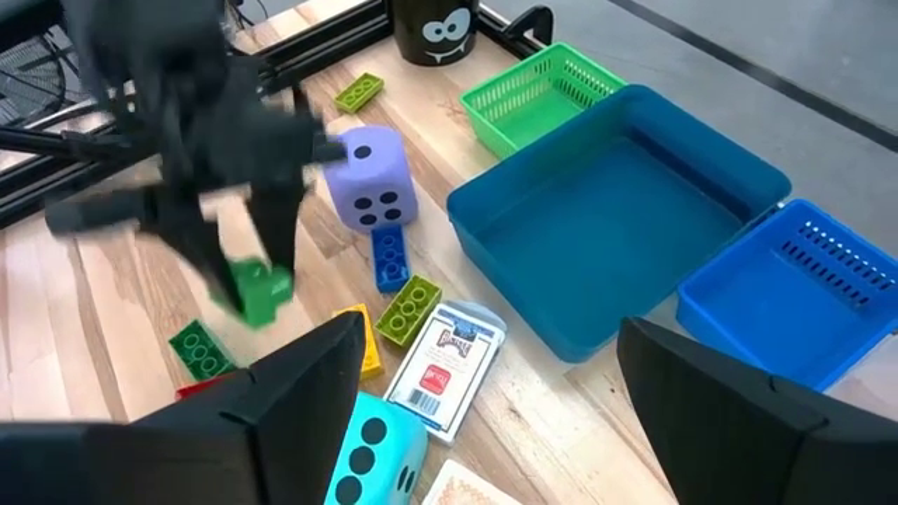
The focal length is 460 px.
In a coordinate system for this image where y increases upward, would the green brick at x=407, y=313 get a lower y value than the purple die at x=369, y=181? Answer: Yes
If objects in the photo were listed from top to bottom, which of the green brick at x=407, y=313 or the purple die at x=369, y=181 would come earlier? Answer: The purple die
